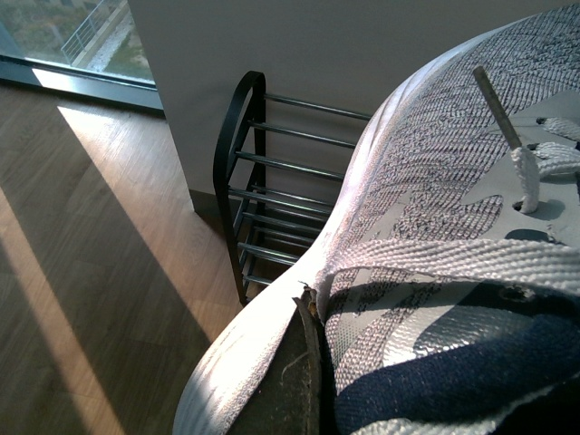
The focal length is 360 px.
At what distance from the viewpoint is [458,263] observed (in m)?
0.07

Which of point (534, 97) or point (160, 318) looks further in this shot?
point (160, 318)

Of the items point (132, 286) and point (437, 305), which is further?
point (132, 286)

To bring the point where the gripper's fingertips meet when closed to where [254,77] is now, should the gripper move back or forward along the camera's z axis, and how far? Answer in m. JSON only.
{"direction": "forward", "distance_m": 0.350}

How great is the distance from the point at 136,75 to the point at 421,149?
1152 mm

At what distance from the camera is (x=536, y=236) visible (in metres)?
0.07

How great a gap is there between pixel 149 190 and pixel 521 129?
979 mm

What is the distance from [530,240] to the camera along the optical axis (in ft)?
0.23

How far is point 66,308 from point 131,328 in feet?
0.52

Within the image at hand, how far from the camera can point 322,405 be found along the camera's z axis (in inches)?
2.88

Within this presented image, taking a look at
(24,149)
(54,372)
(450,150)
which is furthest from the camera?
(24,149)

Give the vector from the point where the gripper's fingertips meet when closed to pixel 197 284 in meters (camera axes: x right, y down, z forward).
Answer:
(-0.225, 0.123, 0.744)

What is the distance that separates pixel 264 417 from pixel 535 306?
5.0cm

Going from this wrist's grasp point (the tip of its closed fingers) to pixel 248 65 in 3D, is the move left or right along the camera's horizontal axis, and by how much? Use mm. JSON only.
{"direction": "left", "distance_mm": 63}

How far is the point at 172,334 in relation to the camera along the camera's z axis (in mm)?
785

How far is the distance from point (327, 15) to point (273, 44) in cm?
7.7

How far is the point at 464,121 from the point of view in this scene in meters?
0.10

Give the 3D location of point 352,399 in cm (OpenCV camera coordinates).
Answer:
(1.2, 3.3, 6.7)

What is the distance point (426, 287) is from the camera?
73mm

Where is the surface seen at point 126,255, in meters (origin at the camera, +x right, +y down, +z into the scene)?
(-0.394, 0.080, 0.871)

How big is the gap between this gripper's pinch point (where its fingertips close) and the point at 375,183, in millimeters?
38

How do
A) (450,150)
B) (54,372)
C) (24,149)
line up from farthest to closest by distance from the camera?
(24,149) > (54,372) > (450,150)

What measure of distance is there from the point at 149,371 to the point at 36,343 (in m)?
0.25

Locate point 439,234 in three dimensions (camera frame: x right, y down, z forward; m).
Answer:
(0.033, 0.003, 0.078)

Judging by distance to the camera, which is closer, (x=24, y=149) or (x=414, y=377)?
(x=414, y=377)

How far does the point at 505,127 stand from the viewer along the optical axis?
0.09 meters

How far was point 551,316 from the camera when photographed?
0.06 metres
